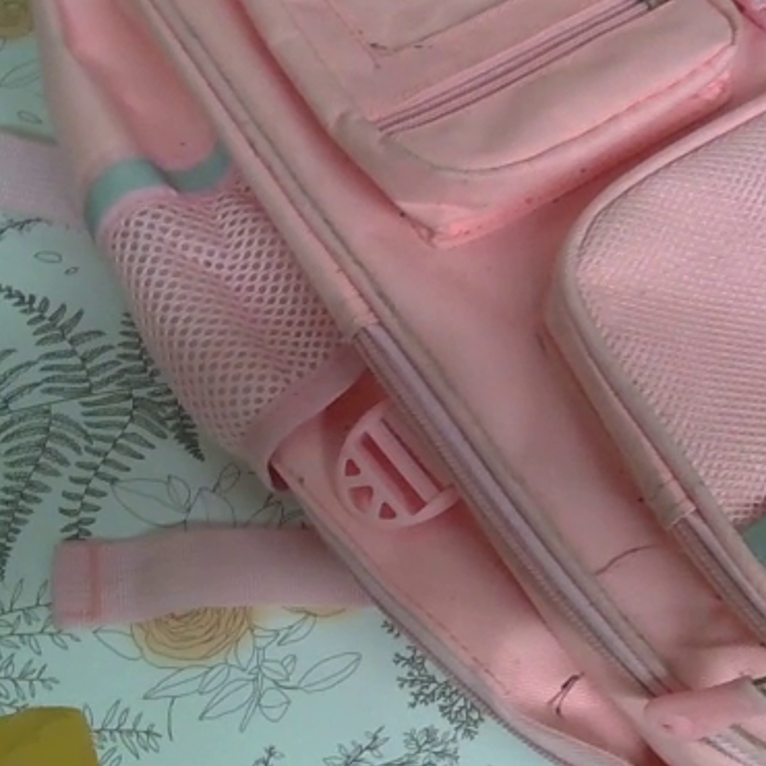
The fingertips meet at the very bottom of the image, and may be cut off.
Prompt: Teleop check: in the wrist view, should I jog up or down to line up with the backpack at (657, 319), and how far, in meters?
Response: up by 0.017 m

Prompt: If I wanted my jaws lined up with the pink buckle, how far would I slide sideways, in meters?
Response: left by 0.022 m

Prompt: can u tell if the pink strap at (141, 578) is left or right of gripper
Response: left

Prompt: How far in the gripper's pointing direction does the pink strap at (141, 578) lie beyond the fingertips, in meters?
Response: approx. 0.135 m

Prompt: L/R offset to the backpack from the tips, in meters?
Response: right by 0.041 m

